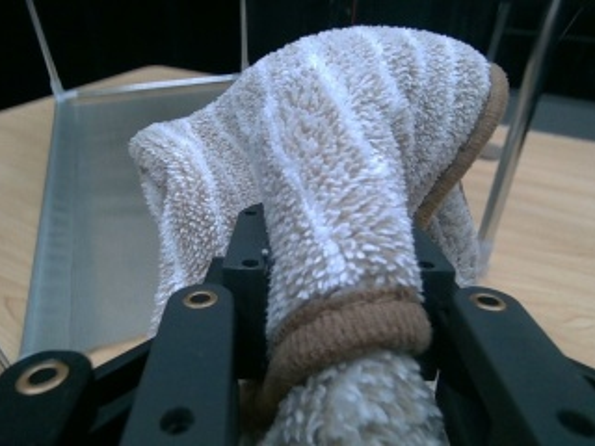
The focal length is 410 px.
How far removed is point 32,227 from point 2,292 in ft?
0.231

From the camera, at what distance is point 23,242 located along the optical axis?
0.928 ft

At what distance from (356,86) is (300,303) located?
0.184 feet

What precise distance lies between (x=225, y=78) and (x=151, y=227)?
0.404 m

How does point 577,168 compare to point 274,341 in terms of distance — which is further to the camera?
point 577,168

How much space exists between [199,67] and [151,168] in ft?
5.160

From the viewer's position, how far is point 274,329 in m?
0.074

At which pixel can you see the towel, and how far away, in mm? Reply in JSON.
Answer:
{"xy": [341, 168], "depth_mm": 85}

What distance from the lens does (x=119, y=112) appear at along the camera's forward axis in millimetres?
500

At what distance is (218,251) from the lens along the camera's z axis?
10.9 cm

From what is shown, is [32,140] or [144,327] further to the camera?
[32,140]

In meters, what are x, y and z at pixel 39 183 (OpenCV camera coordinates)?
(-0.230, -0.036, 0.352)

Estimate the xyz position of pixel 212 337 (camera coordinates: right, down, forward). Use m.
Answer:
(-0.013, 0.018, 0.063)

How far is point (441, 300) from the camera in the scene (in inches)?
3.16

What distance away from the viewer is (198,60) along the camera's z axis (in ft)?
5.035

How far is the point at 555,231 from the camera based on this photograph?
0.310 metres

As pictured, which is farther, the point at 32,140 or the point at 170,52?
the point at 170,52

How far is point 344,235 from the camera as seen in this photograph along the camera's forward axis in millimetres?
76
